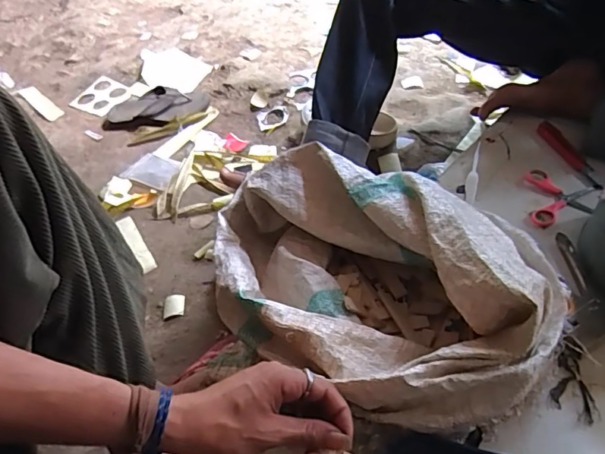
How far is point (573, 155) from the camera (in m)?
0.806
